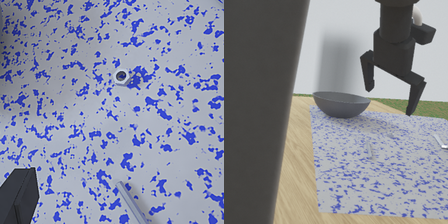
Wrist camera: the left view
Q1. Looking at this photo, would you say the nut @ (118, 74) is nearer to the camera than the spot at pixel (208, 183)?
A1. no

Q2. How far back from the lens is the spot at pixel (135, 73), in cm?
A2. 21.1 cm

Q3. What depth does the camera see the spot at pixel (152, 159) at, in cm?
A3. 19.0 cm

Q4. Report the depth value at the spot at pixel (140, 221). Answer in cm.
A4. 17.6 cm

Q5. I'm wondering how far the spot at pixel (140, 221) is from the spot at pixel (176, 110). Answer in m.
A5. 0.084 m

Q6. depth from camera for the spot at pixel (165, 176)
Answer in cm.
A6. 18.4 cm

